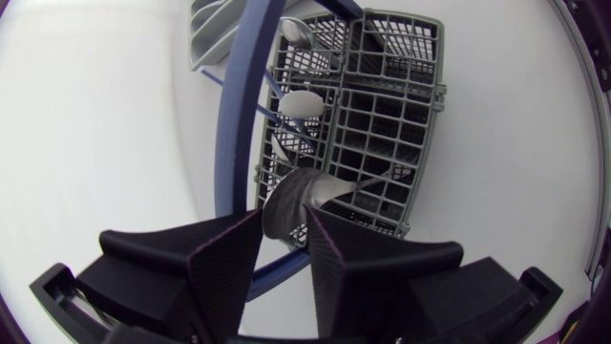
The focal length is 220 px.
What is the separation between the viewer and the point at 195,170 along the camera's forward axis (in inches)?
21.28

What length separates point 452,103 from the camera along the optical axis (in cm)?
20.0

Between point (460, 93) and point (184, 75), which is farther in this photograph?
point (184, 75)

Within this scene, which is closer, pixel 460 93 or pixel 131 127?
pixel 460 93

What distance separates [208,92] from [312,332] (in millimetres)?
604

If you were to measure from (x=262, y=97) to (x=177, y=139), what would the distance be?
372mm

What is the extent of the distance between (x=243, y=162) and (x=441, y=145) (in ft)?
0.753

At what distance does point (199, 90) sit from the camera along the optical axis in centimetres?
49.4

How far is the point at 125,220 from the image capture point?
401 millimetres

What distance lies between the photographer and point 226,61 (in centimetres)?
41.9

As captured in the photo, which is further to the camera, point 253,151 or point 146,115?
point 146,115

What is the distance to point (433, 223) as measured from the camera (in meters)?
0.224

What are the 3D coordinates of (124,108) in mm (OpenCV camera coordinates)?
(-489, -135, 462)

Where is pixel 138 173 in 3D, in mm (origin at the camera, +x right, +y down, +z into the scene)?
(-420, 47, 465)

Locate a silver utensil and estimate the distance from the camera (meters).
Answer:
[295, 191], 0.123 meters

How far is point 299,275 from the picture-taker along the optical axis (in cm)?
36.4

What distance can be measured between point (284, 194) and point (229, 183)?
0.116ft

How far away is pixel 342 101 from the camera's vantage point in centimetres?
15.9
